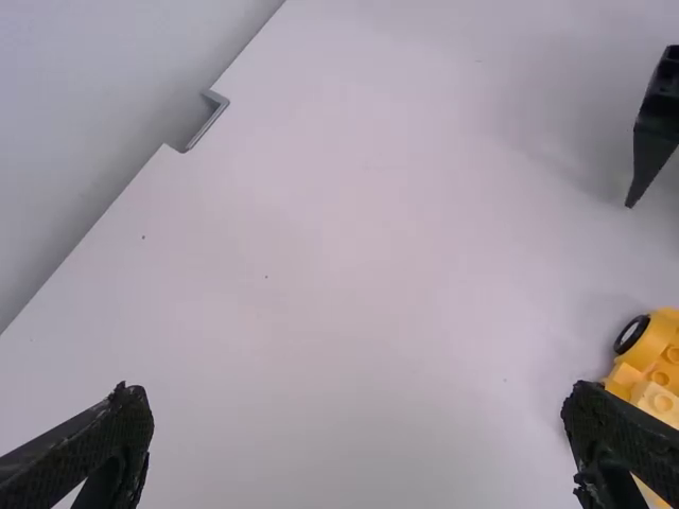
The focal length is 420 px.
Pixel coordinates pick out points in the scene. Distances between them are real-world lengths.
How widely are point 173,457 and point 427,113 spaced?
0.315 metres

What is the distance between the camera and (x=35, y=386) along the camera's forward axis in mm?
321

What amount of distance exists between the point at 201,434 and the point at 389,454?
0.129m

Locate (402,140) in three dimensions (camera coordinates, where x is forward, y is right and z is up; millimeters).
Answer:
(327, 43, 93)

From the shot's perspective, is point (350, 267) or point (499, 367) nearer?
point (499, 367)

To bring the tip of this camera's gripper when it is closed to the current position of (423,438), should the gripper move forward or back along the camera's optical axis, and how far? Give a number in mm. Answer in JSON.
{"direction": "forward", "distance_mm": 158}

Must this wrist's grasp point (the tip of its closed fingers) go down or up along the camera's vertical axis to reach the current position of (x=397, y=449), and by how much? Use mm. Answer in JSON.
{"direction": "down", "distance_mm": 83}

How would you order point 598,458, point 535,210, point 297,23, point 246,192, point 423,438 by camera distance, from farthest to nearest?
1. point 297,23
2. point 246,192
3. point 535,210
4. point 423,438
5. point 598,458

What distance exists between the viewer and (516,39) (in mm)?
336

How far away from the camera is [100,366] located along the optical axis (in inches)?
12.40

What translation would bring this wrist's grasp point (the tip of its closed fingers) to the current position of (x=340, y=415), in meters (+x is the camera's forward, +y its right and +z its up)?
(0.172, -0.006, -0.067)

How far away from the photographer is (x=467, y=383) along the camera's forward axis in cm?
25.8

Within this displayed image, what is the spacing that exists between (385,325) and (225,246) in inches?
5.61

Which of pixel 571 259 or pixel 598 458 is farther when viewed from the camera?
pixel 571 259

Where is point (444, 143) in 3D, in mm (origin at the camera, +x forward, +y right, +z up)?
(318, 73, 88)

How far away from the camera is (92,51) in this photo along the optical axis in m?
0.319

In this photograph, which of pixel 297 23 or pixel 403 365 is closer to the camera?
pixel 403 365

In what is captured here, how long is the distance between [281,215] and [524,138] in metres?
0.193

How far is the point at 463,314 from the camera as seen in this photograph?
0.893 ft

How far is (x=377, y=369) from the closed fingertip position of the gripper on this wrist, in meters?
0.182

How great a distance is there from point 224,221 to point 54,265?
0.588ft

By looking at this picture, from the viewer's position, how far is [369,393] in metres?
0.268

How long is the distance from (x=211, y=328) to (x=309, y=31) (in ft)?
0.941

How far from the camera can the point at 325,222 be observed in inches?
12.46

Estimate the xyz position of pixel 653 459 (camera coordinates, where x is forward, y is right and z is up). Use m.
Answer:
(0.069, 0.051, -0.034)

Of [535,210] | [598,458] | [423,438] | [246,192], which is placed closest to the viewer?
[598,458]

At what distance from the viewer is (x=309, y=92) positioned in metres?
0.364
